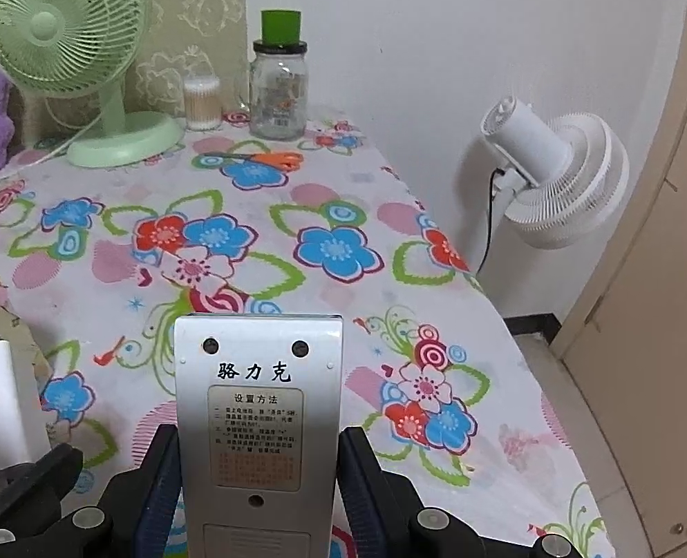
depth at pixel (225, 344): 4.0 inches.
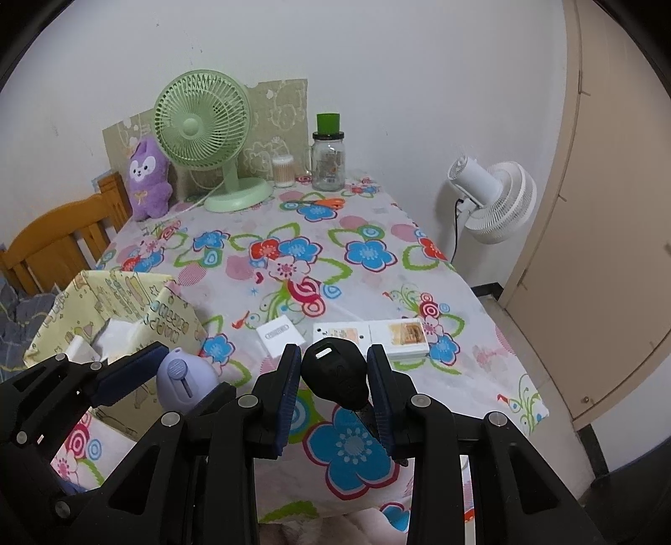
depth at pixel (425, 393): 9.1 inches.
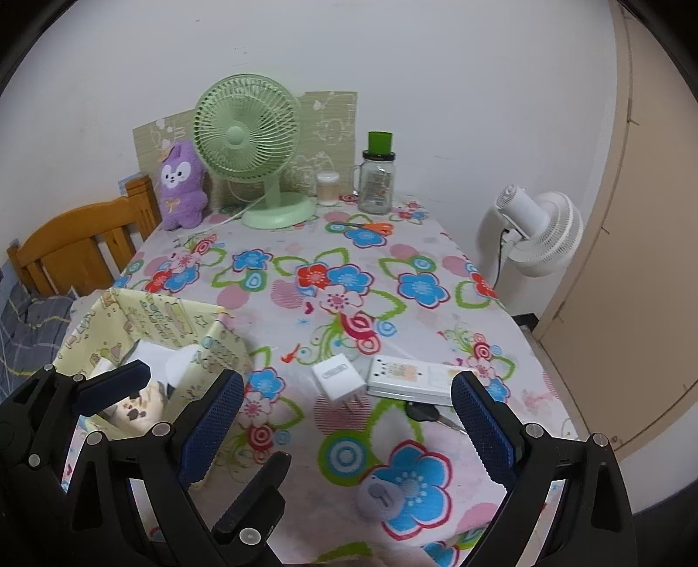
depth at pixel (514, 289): 41.6 inches.
